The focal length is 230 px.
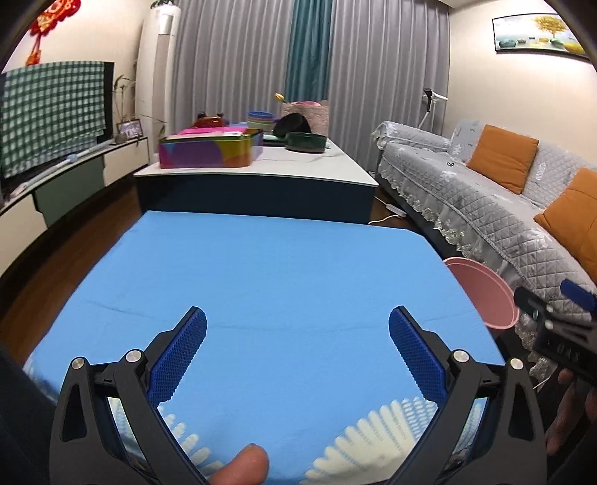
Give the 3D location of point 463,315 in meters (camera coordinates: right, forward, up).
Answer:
(0.271, 0.292, -0.118)

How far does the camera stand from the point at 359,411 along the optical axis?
0.178 metres

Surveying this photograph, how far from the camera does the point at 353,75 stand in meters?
1.761

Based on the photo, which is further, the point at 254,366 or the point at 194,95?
the point at 194,95

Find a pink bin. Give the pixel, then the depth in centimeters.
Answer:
(485, 295), 46.1 centimeters

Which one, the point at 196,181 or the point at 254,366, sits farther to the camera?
the point at 196,181

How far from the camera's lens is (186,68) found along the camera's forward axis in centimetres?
162.1

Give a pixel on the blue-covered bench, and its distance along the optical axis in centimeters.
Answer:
(284,268), 36.7 centimeters

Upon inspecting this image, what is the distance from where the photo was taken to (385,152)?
5.300ft

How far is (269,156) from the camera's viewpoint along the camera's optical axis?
24.85 inches

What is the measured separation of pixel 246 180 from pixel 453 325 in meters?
0.476

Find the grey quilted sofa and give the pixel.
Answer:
[485, 193]

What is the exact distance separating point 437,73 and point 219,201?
2685mm

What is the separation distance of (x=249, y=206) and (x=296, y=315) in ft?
0.972

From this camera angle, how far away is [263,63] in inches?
66.37

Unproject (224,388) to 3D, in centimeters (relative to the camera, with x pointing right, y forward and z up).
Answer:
(-7.5, 18.9, -14.7)

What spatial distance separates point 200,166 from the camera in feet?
1.589

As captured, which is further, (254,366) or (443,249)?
(443,249)

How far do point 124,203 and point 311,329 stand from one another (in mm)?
1593

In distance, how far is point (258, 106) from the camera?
192.8 centimetres
